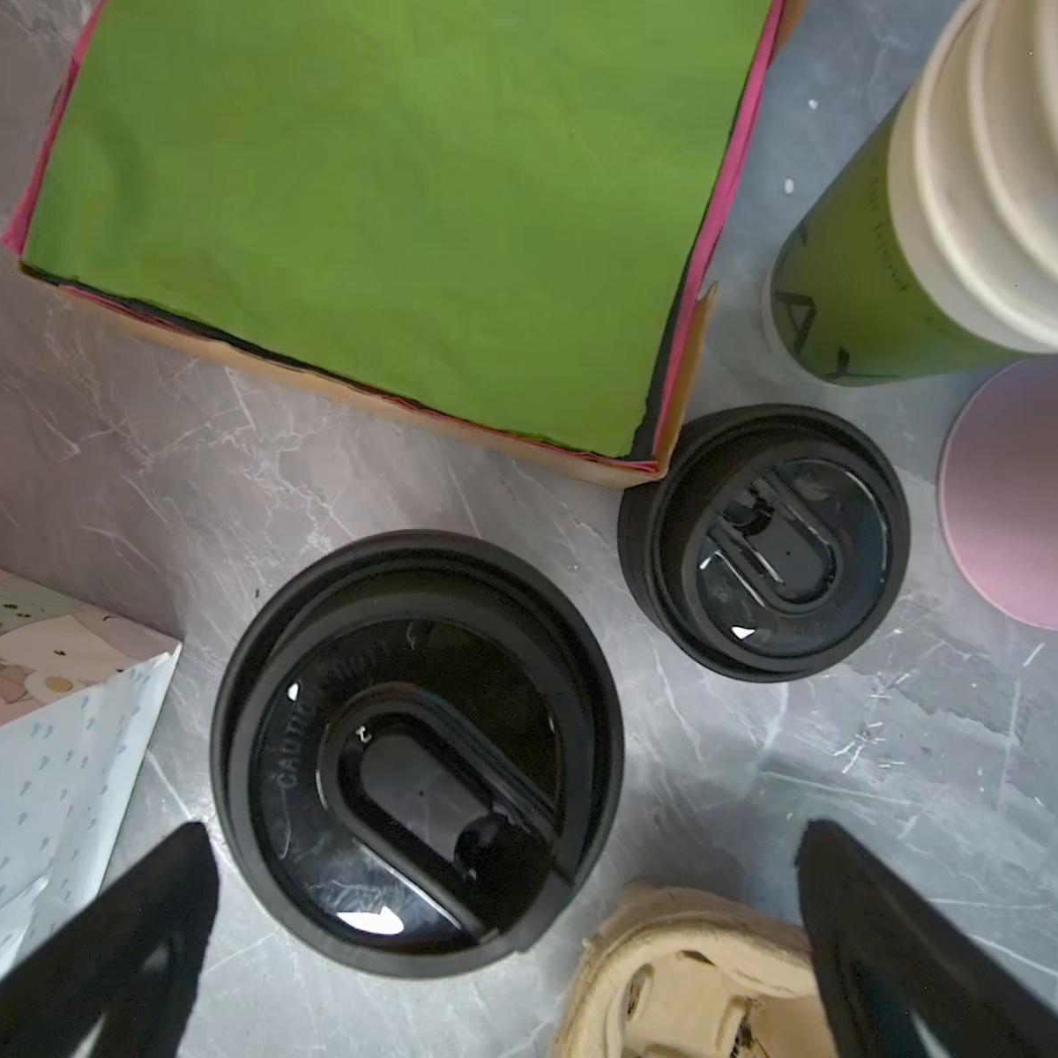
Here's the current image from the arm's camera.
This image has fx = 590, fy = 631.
0.2 m: is the black lid near (763, 541) wider than that? Return a boolean.

False

Say the depth of the green napkin near (405, 189). (Unit: m)

0.197

Report the point-to-point distance between the green napkin near (405, 189) and the black lid near (763, 541). (Unit: m)

0.159

